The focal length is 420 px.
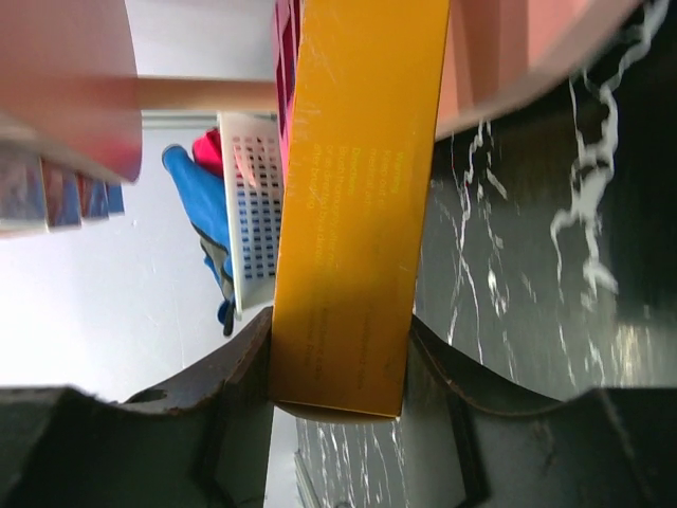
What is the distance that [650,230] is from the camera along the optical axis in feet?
0.391

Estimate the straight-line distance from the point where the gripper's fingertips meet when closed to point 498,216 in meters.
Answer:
0.088

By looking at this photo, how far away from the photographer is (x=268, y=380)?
0.315 feet

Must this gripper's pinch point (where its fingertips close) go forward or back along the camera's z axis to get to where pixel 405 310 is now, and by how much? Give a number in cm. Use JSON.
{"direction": "back", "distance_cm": 3.6}

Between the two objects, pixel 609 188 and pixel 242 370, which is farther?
pixel 609 188

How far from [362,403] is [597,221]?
0.097m

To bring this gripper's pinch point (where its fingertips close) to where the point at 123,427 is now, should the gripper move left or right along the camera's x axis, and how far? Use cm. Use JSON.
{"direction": "left", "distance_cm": 2.0}

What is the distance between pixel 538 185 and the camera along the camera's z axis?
159 mm

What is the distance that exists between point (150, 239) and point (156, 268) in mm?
57

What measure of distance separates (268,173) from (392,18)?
387 mm

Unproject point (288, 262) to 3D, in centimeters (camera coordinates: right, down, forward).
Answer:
(-1.5, 0.1, 11.4)

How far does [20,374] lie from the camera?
0.764m

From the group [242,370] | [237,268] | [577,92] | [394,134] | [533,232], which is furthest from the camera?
[237,268]

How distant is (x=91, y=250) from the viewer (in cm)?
78.1

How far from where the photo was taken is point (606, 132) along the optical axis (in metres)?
0.130

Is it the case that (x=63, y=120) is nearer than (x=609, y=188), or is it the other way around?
(x=609, y=188)

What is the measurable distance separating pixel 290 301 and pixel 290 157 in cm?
4.0

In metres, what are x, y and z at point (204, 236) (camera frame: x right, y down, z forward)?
(-0.189, -0.030, 0.566)

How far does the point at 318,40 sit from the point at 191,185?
0.449 metres

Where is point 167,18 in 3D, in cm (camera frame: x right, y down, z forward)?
(-20.1, -27.6, 47.0)

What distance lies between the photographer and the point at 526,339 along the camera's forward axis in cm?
17.3

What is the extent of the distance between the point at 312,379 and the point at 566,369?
0.330 feet

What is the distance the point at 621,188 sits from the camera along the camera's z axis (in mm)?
127

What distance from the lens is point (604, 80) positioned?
0.129 metres

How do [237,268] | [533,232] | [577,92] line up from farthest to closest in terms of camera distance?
[237,268] > [533,232] > [577,92]

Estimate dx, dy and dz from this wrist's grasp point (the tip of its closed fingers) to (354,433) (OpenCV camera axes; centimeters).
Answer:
(1.5, 16.7, 29.1)
